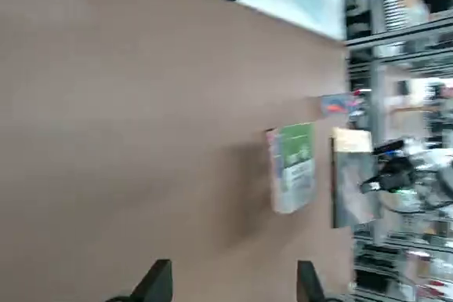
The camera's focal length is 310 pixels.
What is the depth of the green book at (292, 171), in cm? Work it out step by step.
Physical size ≈ 23.8 cm
Endpoints: (289, 126), (296, 209)
Size in pixels = √((296 − 289)² + (209 − 126)²) = 83 px
Distance = focal length × physical size ÷ size in pixels = 310 × 23.8 ÷ 83 = 88.9 cm
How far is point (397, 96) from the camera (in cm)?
222.1
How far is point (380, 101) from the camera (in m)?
1.837
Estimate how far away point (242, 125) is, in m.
0.724
